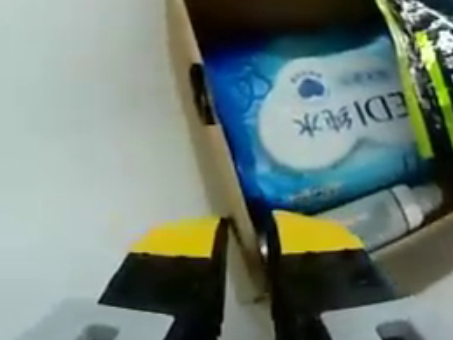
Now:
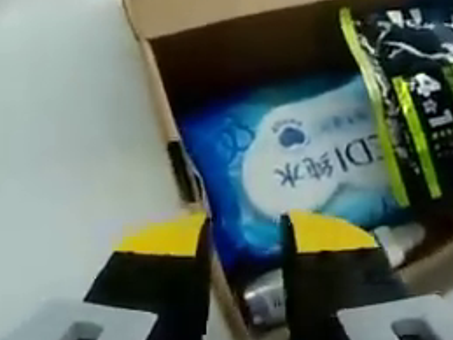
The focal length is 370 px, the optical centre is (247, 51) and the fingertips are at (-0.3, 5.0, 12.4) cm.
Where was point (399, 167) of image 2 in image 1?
[423, 117]
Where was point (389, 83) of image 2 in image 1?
[412, 37]
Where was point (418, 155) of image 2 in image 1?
[441, 108]
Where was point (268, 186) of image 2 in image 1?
[286, 135]
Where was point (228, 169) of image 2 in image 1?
[244, 116]
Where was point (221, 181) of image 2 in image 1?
[237, 128]
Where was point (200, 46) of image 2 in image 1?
out of view
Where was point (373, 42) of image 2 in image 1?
out of view
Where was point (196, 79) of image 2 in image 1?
[218, 23]
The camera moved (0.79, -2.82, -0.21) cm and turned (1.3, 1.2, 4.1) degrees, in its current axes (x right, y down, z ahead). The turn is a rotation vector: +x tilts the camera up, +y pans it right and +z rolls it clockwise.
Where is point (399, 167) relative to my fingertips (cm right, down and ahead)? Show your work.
Match in image 1: (423, 117)
Lens distortion: too large to triangulate
Depth ≈ 16.9 cm
Right of the camera ≈ 7.7 cm
Down from the camera ≈ 5.8 cm
From the fingertips = (right, down, depth) - fingertips = (7.7, 5.8, 16.9) - (-0.3, 5.0, 12.4) = (8.0, 0.8, 4.5) cm
Would the fingertips close on that exact spot? no
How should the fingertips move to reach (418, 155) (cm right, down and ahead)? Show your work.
Match in image 1: (441, 108)
Lens distortion: too large to triangulate
Depth ≈ 17.3 cm
Right of the camera ≈ 8.9 cm
Down from the camera ≈ 5.4 cm
From the fingertips = (right, down, depth) - fingertips = (8.9, 5.4, 17.3) - (-0.3, 5.0, 12.4) = (9.2, 0.4, 4.9) cm
Would the fingertips close on that exact spot? no
